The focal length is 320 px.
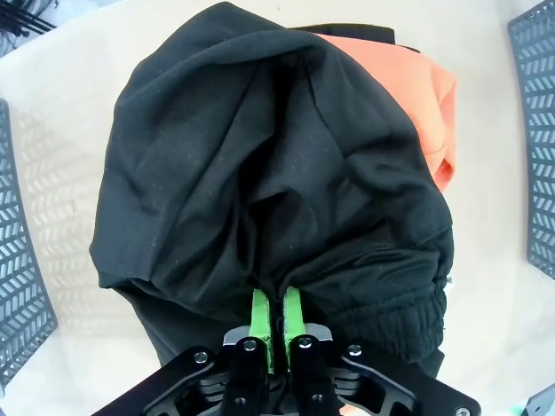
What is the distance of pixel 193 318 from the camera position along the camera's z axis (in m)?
0.137

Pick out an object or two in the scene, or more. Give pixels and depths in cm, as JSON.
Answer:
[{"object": "black garment", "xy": [258, 153], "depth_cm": 12.0}]

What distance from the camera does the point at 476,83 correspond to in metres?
0.251

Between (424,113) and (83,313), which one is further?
(83,313)

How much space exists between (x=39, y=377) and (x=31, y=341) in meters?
0.149

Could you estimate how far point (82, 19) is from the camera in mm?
238

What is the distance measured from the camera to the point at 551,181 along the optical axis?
23.0 centimetres

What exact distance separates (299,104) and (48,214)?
29.8 cm

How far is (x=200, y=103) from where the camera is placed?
0.349 feet

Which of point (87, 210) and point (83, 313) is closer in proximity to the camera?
point (87, 210)

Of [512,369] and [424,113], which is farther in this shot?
[512,369]

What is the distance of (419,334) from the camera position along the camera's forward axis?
4.97 inches

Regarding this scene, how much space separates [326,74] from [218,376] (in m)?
0.107

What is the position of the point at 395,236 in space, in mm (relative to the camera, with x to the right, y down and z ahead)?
(48, 12, 125)

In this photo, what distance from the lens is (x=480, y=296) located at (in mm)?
293

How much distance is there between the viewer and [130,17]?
240mm

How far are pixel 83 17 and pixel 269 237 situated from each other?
0.977ft

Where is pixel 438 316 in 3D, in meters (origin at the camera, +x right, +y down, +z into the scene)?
(0.075, 0.051, 0.131)
